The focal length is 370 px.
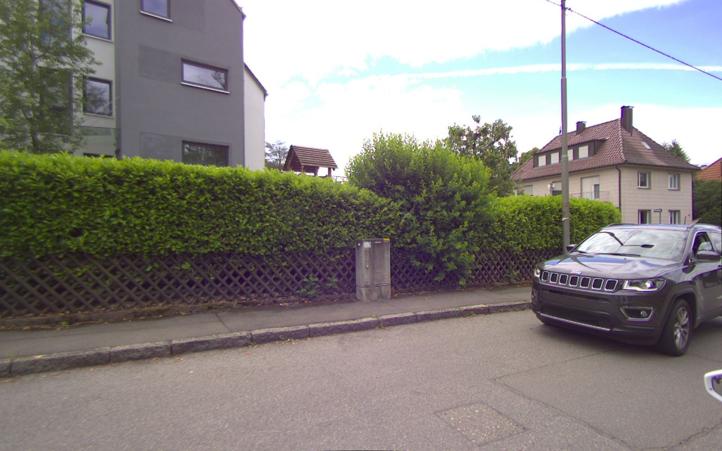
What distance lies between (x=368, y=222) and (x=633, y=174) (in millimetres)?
29524

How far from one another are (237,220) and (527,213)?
23.9 feet

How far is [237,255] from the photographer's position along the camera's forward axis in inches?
261

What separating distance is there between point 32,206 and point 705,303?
30.5 feet

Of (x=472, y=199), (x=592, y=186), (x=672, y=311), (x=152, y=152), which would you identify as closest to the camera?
(x=672, y=311)

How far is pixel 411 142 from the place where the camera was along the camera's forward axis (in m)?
8.62

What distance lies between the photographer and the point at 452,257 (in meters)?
8.03

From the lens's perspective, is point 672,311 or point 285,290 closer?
point 672,311

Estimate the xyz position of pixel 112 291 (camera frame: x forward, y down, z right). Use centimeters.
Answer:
(542, 89, -367)

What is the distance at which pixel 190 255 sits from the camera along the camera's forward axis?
597 cm

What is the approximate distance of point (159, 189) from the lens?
573cm

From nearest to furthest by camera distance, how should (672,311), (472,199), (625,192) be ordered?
(672,311)
(472,199)
(625,192)

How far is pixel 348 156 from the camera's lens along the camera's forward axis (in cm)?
846

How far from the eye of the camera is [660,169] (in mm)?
29421

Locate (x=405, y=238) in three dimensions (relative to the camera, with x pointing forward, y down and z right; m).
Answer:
(7.82, 0.20, 0.89)

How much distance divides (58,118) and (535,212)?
13605 millimetres

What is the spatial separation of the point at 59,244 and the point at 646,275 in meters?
7.73

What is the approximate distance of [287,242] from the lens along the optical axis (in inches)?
269

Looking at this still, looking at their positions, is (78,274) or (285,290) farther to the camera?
(285,290)

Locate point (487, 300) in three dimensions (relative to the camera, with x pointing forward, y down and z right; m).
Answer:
(6.92, 1.31, 2.31)

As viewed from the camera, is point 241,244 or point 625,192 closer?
point 241,244

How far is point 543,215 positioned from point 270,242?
7464 mm

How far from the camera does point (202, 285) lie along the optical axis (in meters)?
6.40
